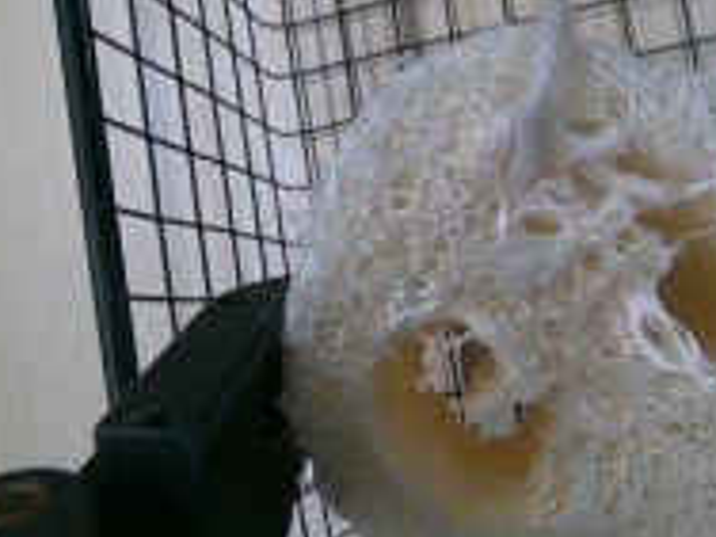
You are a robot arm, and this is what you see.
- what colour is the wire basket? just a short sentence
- the wire basket is black.
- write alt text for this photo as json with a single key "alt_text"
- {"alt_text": "close-up of a pale loofah sponge with a white cord, next to a dark gripper finger in a wire basket"}
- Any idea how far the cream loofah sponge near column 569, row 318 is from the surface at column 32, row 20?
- 7.4 inches.
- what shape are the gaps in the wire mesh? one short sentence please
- the gaps are roughly rectangular.
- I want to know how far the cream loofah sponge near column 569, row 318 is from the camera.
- 3.0 inches.
